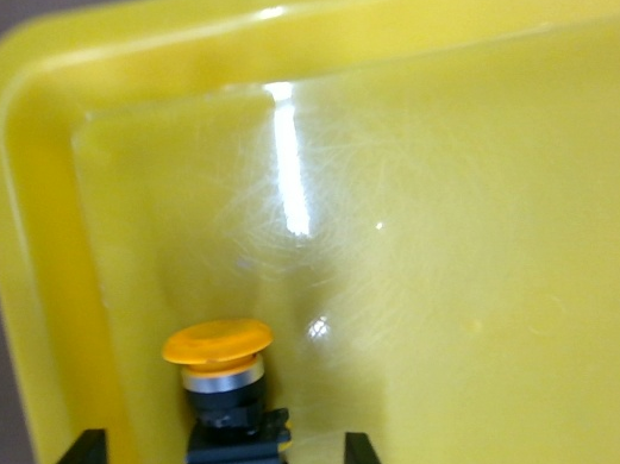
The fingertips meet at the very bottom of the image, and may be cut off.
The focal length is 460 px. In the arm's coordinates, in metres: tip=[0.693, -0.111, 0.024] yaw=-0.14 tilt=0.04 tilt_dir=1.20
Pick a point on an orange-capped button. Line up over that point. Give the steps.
Orange-capped button: pixel (229, 441)
Where the gripper would land: (229, 449)
Gap right in the image ≈ 0.001 m
Gap up in the image ≈ 0.003 m
Image right, in the arm's axes = (cos(yaw), sin(yaw)) = (cos(-0.14), sin(-0.14)) = (0.990, -0.140)
Image up, in the arm's axes = (-sin(yaw), cos(yaw)) = (0.140, 0.990)
Move = gap right × image right + gap up × image up = 0.001 × (0.990, -0.140) + 0.003 × (0.140, 0.990) = (0.001, 0.003) m
Target = tip + move = (0.693, -0.111) + (0.001, 0.003) = (0.694, -0.108) m
Distance to move = √(0.001² + 0.003²) = 0.003 m
Already lined up (within 0.02 m)? 0.003 < 0.02, so yes
